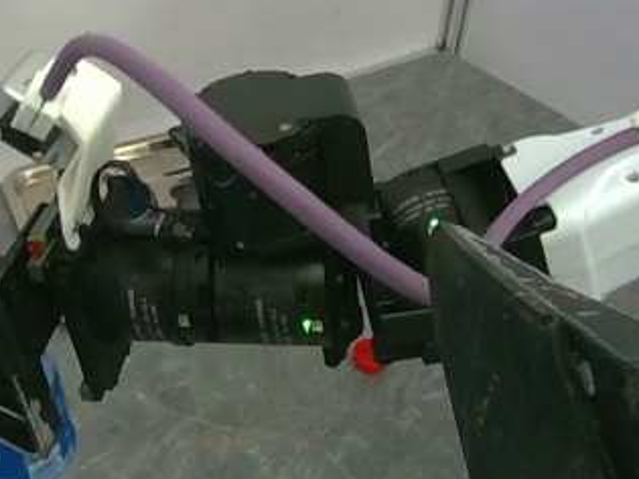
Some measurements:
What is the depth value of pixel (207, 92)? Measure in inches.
Around 12.1 in.
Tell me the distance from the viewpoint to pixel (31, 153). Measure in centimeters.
That's 31.4 cm.
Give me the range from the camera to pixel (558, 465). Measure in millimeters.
About 104 mm.
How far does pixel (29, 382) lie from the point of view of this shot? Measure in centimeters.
Depth: 33.6 cm.
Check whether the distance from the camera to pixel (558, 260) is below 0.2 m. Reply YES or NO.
NO
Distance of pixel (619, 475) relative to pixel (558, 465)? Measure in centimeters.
Estimated: 1.4 cm.
